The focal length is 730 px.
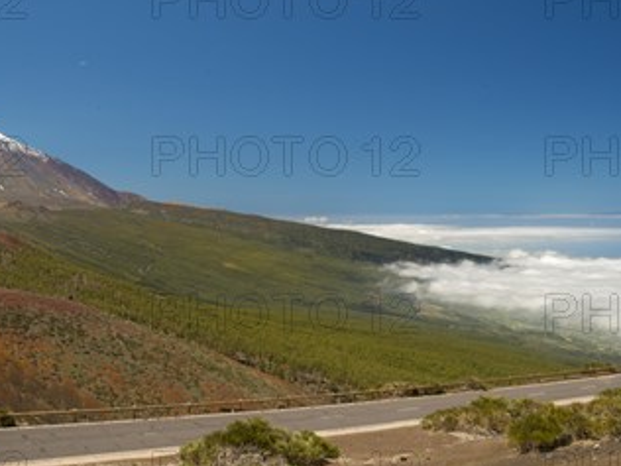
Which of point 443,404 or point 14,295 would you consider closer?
point 443,404

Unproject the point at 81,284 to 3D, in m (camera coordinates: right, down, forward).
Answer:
(-21.87, 4.88, 71.59)

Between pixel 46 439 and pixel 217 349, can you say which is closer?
pixel 46 439

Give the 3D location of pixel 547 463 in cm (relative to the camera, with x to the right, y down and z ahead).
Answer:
(504, 488, 1551)

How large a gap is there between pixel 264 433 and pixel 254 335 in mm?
55420

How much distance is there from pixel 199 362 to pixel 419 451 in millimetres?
28807

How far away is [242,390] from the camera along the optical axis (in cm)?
5034

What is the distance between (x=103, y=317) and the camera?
52.4 m

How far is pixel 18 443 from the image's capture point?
2709cm

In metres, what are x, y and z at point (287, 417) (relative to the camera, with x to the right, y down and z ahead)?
(-1.06, 8.95, 35.94)

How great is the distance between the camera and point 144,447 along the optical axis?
26.8m

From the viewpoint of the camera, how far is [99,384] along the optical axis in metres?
42.4

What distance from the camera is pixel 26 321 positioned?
45.6m

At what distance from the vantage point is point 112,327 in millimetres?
51025

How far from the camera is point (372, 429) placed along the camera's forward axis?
3184cm

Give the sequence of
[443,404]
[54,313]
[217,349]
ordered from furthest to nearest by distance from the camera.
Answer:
[217,349] → [54,313] → [443,404]

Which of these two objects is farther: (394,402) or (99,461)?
(394,402)

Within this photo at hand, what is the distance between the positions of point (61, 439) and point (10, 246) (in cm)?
5608

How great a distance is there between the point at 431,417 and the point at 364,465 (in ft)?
28.0

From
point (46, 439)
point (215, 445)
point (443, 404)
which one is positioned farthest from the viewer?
point (443, 404)

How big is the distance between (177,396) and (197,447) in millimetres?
22421

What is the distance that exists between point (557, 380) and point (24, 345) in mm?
36788

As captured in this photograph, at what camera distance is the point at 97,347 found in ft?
154
